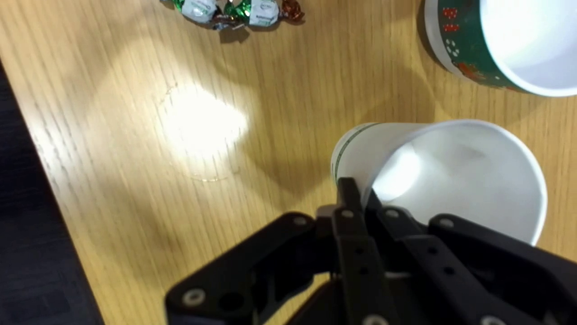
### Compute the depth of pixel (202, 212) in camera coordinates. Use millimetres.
Its depth is about 285 millimetres.

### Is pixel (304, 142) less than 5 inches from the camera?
no

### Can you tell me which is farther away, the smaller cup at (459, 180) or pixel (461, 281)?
The smaller cup at (459, 180), I'd say.

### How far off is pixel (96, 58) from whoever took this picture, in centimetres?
It's about 24.0 centimetres away.

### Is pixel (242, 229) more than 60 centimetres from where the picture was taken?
no

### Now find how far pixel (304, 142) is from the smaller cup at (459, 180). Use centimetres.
Just about 12.3 centimetres.

